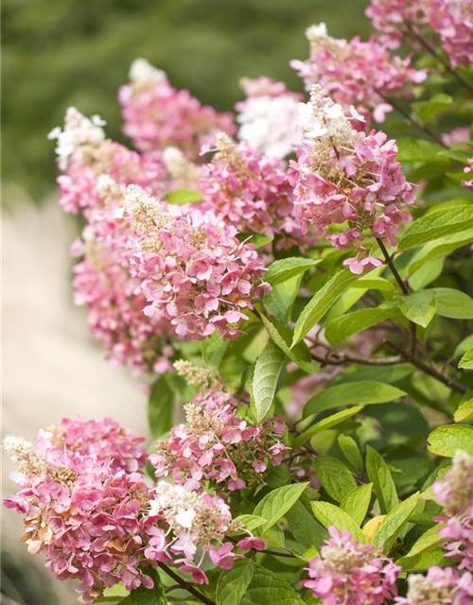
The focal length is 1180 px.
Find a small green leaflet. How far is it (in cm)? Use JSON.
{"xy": [352, 396], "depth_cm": 112.9}
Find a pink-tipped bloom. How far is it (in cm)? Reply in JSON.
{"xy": [347, 180], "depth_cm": 97.5}
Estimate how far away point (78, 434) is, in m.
1.11
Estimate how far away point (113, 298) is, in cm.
137.9
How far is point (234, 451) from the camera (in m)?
1.03
